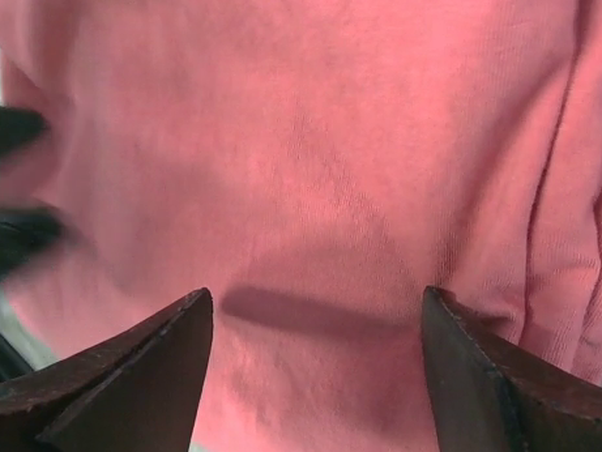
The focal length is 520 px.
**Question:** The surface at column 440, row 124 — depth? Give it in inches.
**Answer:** 5 inches

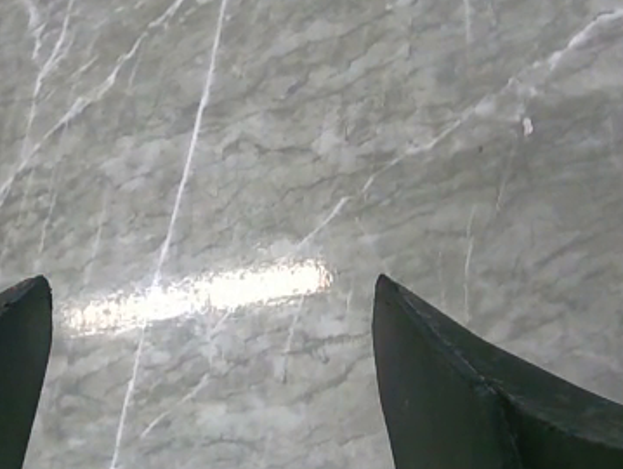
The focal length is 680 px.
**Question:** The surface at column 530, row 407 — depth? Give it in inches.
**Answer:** 3 inches

